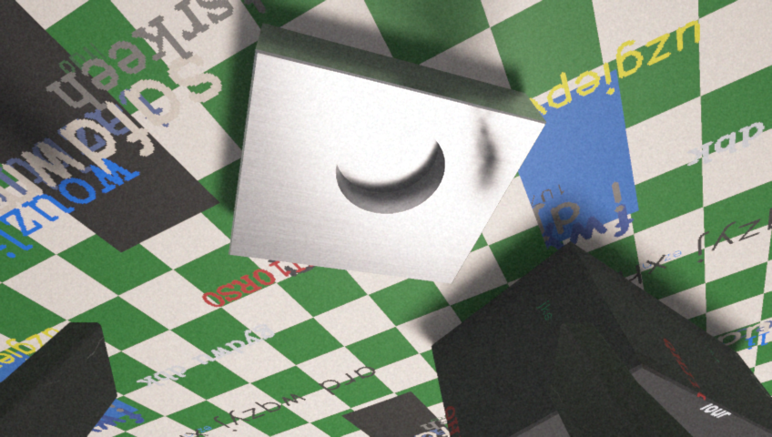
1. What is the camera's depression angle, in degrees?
48°
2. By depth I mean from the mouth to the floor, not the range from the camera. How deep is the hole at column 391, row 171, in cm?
1.0 cm
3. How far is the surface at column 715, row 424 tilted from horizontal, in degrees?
0°
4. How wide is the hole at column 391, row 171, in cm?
2.8 cm
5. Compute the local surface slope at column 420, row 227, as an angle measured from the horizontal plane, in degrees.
0°
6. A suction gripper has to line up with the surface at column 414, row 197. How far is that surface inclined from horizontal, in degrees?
90°
